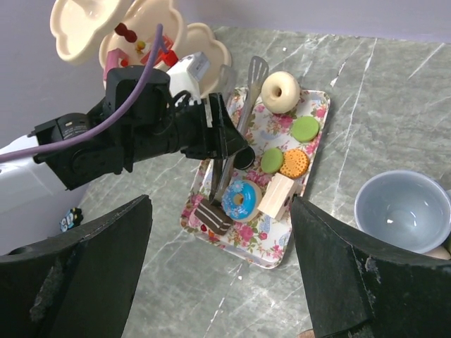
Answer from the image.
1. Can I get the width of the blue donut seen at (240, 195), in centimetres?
6.0 cm.
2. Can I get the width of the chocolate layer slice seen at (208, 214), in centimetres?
3.7 cm.
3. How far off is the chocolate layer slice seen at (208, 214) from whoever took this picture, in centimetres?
47.8 cm.
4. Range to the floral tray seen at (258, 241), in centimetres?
44.4 cm.
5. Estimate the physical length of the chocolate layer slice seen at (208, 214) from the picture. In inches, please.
2.8 in.
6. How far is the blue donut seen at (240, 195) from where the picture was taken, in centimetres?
45.0 cm.
